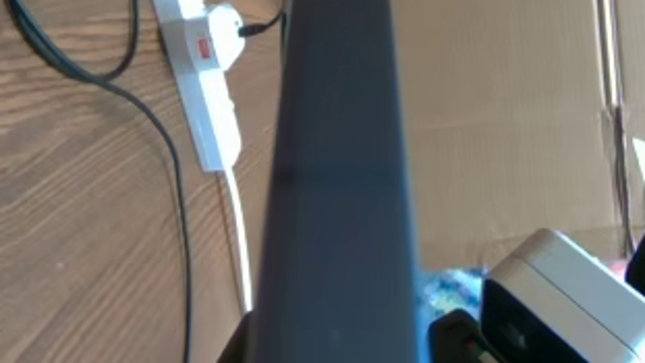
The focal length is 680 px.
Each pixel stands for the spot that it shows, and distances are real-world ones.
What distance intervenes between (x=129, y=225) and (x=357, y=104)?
436 mm

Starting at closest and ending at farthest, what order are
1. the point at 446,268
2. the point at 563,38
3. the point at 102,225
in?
the point at 102,225 → the point at 563,38 → the point at 446,268

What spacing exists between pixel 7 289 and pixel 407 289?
34.5cm

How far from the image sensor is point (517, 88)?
0.93 metres

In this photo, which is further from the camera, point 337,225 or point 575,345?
point 575,345

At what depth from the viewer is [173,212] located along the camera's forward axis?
56.2 centimetres

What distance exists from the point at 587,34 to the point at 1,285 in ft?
2.59

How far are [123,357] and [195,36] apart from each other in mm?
258

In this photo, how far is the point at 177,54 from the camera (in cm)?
57.1

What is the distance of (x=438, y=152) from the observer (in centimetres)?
98.2

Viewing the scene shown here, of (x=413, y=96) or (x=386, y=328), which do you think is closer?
(x=386, y=328)

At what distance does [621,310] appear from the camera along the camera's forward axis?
0.17 meters

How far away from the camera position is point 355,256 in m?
0.07

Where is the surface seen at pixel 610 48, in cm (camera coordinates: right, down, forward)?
(38.2, -17.7, 89.3)

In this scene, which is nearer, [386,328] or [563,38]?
[386,328]

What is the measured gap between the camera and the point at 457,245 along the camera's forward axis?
1.03 meters

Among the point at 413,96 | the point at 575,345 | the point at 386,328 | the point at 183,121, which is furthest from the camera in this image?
the point at 413,96

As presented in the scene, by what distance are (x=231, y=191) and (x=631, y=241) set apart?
2.012 ft

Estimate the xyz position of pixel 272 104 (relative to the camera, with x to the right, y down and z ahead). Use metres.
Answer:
(-0.066, -0.101, 0.877)

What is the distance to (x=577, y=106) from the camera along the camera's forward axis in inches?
36.49

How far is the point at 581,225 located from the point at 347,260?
0.99m

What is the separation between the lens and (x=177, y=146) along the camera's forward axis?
1.897 feet

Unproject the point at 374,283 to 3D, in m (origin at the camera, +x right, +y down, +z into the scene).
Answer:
(0.005, 0.010, 0.066)
